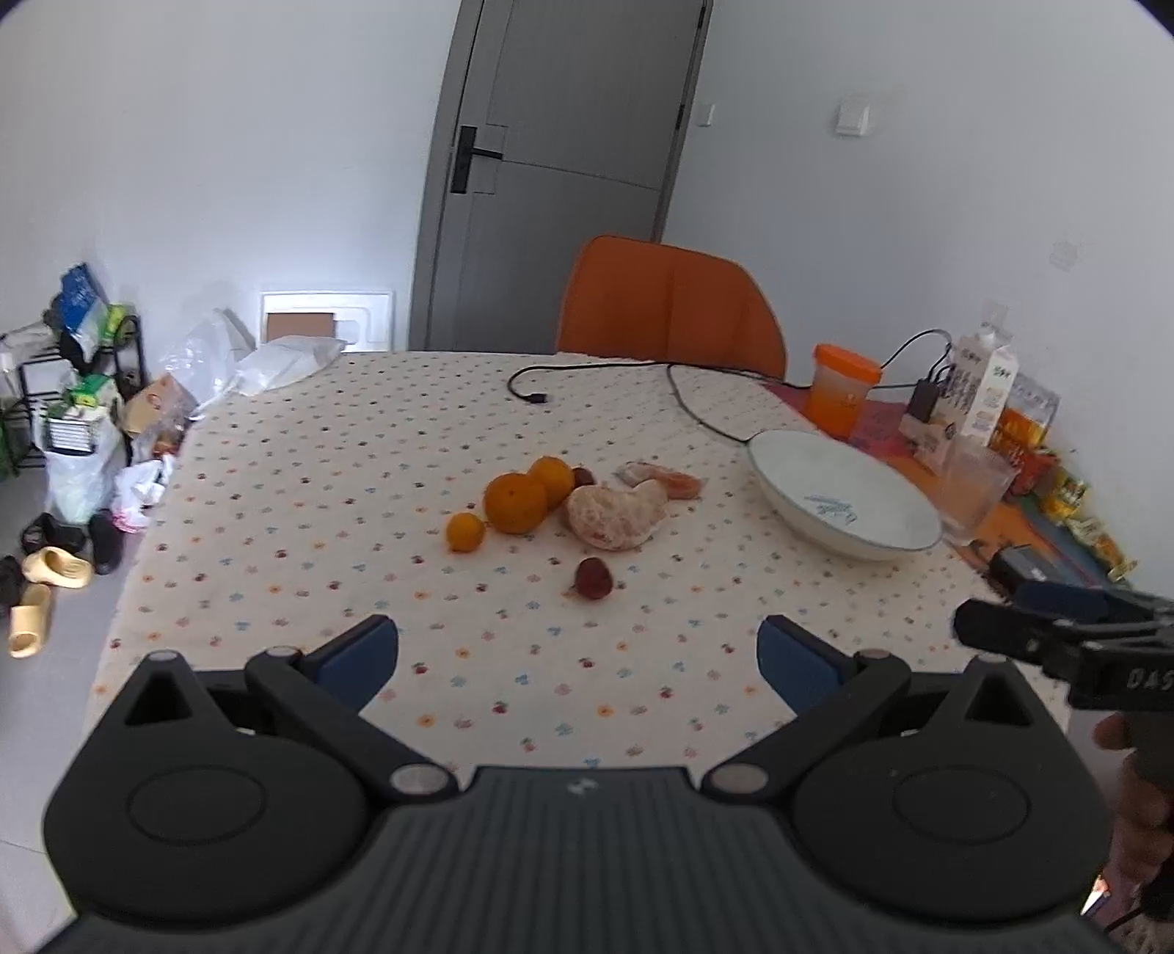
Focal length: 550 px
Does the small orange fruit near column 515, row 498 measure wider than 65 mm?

No

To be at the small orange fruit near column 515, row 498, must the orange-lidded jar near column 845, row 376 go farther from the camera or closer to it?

closer

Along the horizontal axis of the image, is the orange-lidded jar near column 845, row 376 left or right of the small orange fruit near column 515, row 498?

right

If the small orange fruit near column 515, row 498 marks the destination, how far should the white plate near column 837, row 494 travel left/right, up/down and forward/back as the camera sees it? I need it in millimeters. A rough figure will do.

304 to the left, then 1 down, then 153 back

